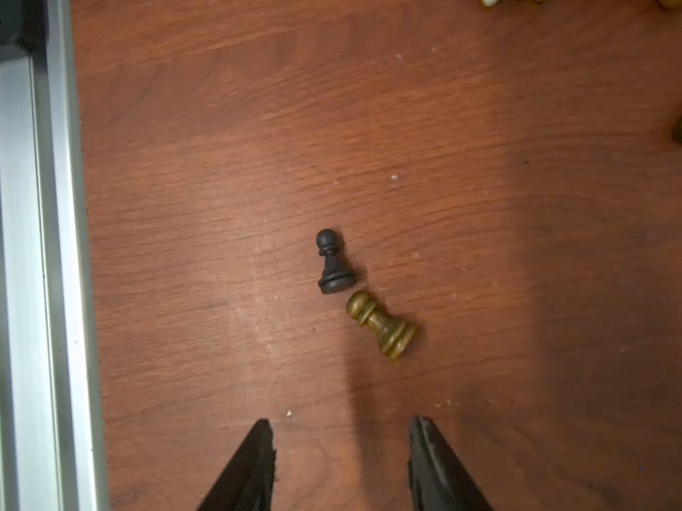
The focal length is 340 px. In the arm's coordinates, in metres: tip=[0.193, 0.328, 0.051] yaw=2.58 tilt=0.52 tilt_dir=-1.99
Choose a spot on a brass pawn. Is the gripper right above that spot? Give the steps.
Brass pawn: pixel (383, 325)
Where the gripper would land: (359, 388)
Offset right in the image ≈ 0.010 m
Offset up in the image ≈ 0.025 m
Image right, in the arm's axes = (cos(yaw), sin(yaw)) = (cos(2.58), sin(2.58)) = (-0.846, 0.533)
Image up, in the arm's axes = (-sin(yaw), cos(yaw)) = (-0.533, -0.846)
Move = offset right × image right + offset up × image up = 0.010 × (-0.846, 0.533) + 0.025 × (-0.533, -0.846) = (-0.022, -0.016) m
New position = tip + move = (0.193, 0.328) + (-0.022, -0.016) = (0.171, 0.312) m
Distance to move = √((-0.022)² + (-0.016)²) = 0.027 m
Lined up (within 0.02 m)? 0.027 ≥ 0.02, so no
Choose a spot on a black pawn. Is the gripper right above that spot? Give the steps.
Black pawn: pixel (333, 262)
Where the gripper would land: (359, 388)
Offset right in the image ≈ -0.010 m
Offset up in the image ≈ 0.048 m
Image right, in the arm's axes = (cos(yaw), sin(yaw)) = (cos(2.58), sin(2.58)) = (-0.846, 0.533)
Image up, in the arm's axes = (-sin(yaw), cos(yaw)) = (-0.533, -0.846)
Move = offset right × image right + offset up × image up = -0.010 × (-0.846, 0.533) + 0.048 × (-0.533, -0.846) = (-0.017, -0.046) m
New position = tip + move = (0.193, 0.328) + (-0.017, -0.046) = (0.176, 0.282) m
Distance to move = √((-0.017)² + (-0.046)²) = 0.049 m
Lined up (within 0.02 m)? 0.049 ≥ 0.02, so no
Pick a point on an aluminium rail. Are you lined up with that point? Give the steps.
Aluminium rail: pixel (11, 265)
Where the gripper would land: (359, 388)
Offset right in the image ≈ -0.167 m
Offset up in the image ≈ 0.046 m
Image right, in the arm's axes = (cos(yaw), sin(yaw)) = (cos(2.58), sin(2.58)) = (-0.846, 0.533)
Image up, in the arm's axes = (-sin(yaw), cos(yaw)) = (-0.533, -0.846)
Move = offset right × image right + offset up × image up = -0.167 × (-0.846, 0.533) + 0.046 × (-0.533, -0.846) = (0.117, -0.128) m
New position = tip + move = (0.193, 0.328) + (0.117, -0.128) = (0.310, 0.200) m
Distance to move = √(0.117² + (-0.128)²) = 0.173 m
Lined up (within 0.02 m)? 0.173 ≥ 0.02, so no
